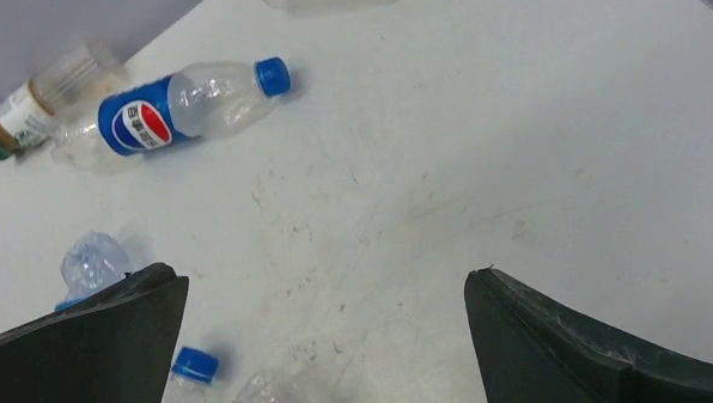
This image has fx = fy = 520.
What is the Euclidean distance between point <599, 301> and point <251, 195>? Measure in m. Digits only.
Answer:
0.268
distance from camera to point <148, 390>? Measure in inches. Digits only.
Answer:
4.7
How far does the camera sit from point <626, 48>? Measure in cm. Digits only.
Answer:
35.6
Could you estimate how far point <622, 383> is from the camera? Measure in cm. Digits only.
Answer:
7.3
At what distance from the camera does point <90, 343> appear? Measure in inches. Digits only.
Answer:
3.6
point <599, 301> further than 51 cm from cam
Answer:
nope
